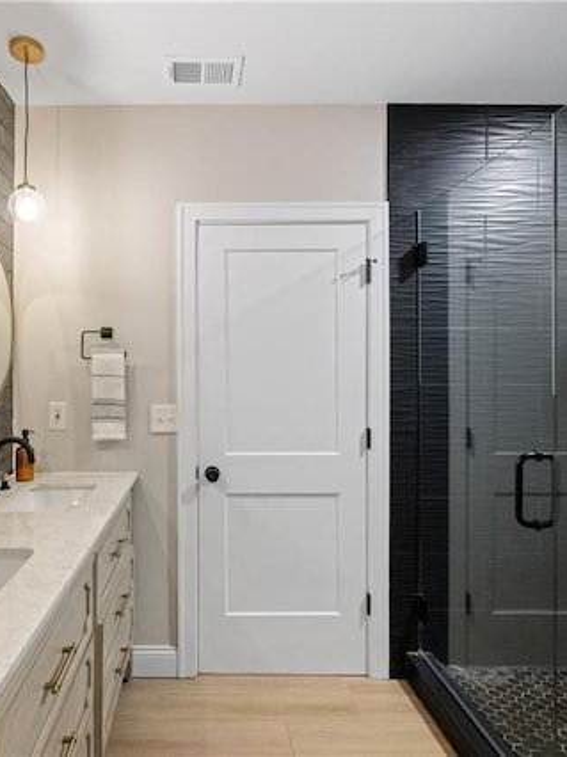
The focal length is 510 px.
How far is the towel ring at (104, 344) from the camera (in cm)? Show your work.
Opposite edges: (79, 347), (122, 347)
Actual span: about 20.4 cm
Apparent span = 122 - 79 = 43 px
Distance = focal length * actual span / apparent span = 510 * 20.4 / 43 = 242.0 cm
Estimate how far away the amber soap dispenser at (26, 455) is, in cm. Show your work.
Opposite edges: (25, 428), (25, 482)
Actual span: about 23.8 cm
Apparent span = 482 - 428 = 54 px
Distance = focal length * actual span / apparent span = 510 * 23.8 / 54 = 224.8 cm
